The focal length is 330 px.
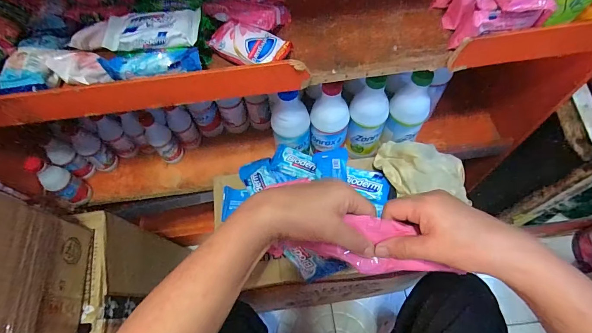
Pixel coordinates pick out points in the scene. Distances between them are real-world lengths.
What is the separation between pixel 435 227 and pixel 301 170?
280 mm

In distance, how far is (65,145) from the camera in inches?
23.22

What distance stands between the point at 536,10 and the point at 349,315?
75.9 centimetres

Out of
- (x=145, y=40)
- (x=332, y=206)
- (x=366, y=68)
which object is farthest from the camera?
(x=366, y=68)

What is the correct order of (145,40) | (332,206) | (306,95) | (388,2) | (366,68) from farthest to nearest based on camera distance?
1. (306,95)
2. (388,2)
3. (366,68)
4. (145,40)
5. (332,206)

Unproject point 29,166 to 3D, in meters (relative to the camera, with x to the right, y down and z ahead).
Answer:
(-0.446, 0.000, 0.545)

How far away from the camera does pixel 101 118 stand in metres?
0.599

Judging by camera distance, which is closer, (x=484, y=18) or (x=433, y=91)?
(x=484, y=18)

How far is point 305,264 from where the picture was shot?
463mm

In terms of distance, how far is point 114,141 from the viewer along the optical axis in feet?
2.093

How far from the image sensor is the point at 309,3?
47.8cm

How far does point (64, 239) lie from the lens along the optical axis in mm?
437

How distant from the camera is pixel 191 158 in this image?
68.3 cm

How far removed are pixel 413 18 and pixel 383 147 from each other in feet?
0.688

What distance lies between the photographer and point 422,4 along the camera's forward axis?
0.464 meters

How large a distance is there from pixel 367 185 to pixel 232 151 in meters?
0.302

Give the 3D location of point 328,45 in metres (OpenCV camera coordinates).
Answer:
(0.044, -0.162, 0.436)

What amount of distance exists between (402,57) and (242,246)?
0.311 metres

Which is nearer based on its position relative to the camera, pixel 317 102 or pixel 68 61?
pixel 68 61

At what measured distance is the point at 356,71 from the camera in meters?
0.420

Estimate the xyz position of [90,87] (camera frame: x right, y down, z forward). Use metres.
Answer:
(-0.238, -0.091, 0.376)

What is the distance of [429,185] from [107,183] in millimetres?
610

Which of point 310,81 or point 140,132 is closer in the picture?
point 310,81
